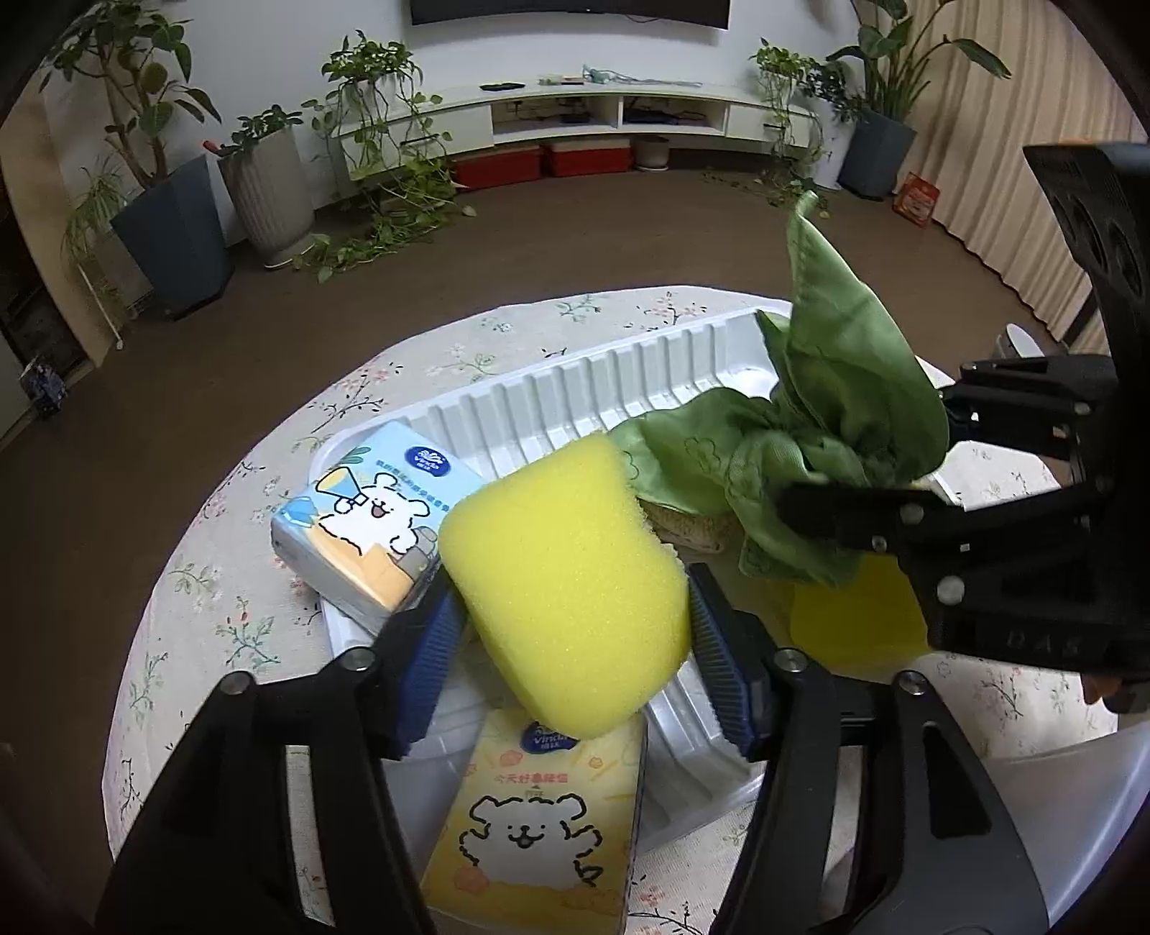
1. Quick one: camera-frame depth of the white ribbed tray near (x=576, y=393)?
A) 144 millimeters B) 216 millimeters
B)
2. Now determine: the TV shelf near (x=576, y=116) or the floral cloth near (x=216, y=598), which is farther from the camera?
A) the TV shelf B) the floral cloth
A)
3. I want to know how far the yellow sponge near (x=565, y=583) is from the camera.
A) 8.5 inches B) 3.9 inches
B)
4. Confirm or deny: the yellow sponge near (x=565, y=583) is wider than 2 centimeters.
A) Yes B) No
A)
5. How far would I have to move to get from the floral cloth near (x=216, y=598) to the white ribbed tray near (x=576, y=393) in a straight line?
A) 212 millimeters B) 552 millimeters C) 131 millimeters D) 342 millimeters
A)
